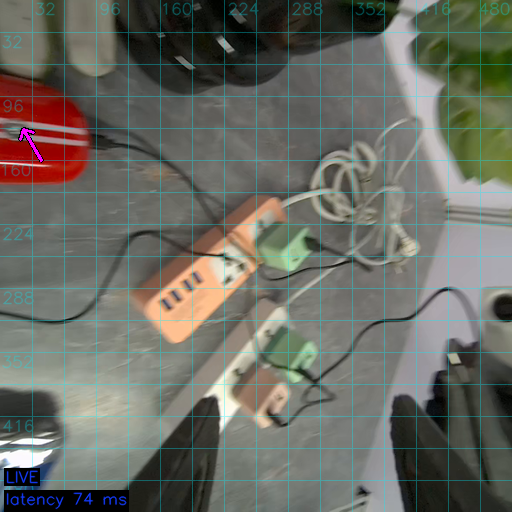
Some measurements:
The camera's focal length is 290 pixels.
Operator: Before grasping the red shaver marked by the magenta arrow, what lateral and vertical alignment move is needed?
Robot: left by 154 mm and up by 69 mm
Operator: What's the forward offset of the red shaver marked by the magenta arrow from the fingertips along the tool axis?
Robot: 111 mm
